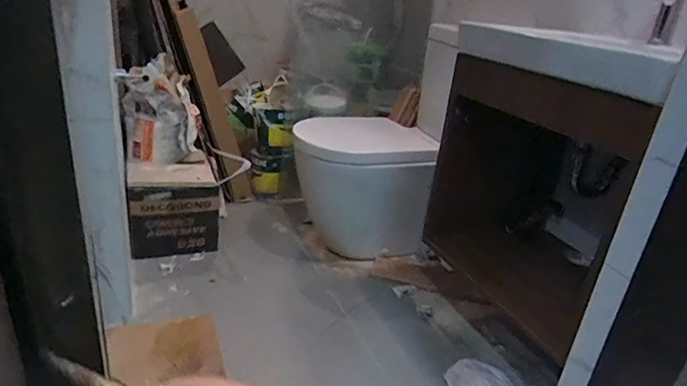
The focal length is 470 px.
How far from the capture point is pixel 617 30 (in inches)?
45.45

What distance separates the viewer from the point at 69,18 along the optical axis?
882 millimetres

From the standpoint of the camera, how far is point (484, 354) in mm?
1310

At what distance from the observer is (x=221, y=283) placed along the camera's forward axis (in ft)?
4.838

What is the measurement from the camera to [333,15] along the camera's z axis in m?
2.268

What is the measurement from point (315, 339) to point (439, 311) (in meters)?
0.395

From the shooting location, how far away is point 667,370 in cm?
86.3

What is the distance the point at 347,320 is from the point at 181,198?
637 millimetres

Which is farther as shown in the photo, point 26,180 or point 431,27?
point 431,27

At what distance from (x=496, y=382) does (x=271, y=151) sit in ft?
4.019

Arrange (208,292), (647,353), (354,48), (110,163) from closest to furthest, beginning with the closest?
(647,353) < (110,163) < (208,292) < (354,48)

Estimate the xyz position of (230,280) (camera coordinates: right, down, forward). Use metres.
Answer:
(-0.356, 0.278, 1.483)

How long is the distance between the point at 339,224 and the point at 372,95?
2.047ft

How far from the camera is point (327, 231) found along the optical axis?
170.0cm

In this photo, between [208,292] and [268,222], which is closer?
[208,292]

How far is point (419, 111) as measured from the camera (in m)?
1.882

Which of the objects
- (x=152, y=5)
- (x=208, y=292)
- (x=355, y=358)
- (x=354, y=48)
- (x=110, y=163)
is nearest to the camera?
(x=110, y=163)

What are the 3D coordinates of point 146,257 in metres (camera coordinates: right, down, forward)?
(-0.618, 0.202, 1.469)

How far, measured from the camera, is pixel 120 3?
61.48 inches

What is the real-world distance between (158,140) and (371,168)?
0.681 m

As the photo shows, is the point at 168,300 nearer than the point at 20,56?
No

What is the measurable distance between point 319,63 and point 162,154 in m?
0.829

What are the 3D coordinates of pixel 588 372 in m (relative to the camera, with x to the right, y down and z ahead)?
(0.447, 0.327, 0.856)
